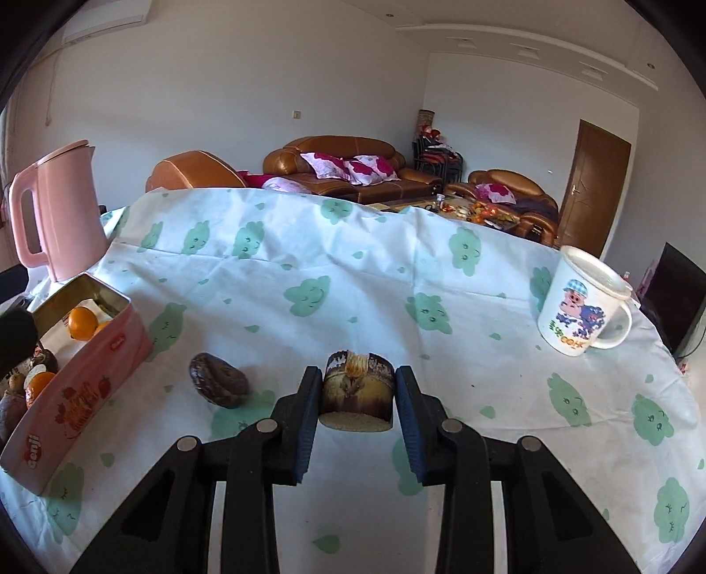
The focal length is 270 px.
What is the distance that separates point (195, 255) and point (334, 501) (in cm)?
33.8

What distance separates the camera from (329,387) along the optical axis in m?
0.108

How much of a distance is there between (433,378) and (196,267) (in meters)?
0.300

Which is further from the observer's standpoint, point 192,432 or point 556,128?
point 556,128

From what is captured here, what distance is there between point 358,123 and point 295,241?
11.304ft

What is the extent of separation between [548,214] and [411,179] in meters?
1.821

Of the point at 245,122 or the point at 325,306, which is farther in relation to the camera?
the point at 245,122

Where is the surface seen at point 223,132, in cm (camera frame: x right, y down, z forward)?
(-121.3, -155.9, 187.9)

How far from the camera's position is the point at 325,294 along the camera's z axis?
0.902 feet

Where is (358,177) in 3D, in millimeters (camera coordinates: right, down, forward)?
(24, -1237, 2448)

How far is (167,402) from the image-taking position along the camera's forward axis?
15.0 cm

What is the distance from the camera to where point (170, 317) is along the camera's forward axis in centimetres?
21.5

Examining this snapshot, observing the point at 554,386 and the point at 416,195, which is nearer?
the point at 554,386

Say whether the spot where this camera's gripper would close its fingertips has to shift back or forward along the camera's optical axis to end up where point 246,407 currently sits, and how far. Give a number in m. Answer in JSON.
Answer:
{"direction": "forward", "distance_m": 0.032}

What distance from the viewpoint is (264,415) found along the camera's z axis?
15.9 centimetres

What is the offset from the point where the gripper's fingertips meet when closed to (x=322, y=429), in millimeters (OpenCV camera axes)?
(-23, 42, 28)

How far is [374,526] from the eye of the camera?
0.107 meters

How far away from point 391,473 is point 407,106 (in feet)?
15.252

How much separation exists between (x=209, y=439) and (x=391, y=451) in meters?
0.114

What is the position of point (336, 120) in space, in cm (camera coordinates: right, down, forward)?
(-23.5, -220.4, 270.2)

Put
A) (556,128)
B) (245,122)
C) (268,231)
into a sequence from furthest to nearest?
(556,128) > (245,122) > (268,231)

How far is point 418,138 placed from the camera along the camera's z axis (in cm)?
352.6

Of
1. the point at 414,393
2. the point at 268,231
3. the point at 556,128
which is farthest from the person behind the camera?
the point at 556,128

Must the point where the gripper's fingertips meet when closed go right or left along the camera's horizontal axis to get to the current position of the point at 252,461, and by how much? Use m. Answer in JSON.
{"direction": "left", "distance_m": 0.030}

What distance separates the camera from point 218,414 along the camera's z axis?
0.502 feet

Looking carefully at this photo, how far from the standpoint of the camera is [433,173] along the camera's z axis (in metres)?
3.534

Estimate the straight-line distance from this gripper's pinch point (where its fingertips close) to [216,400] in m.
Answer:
0.090
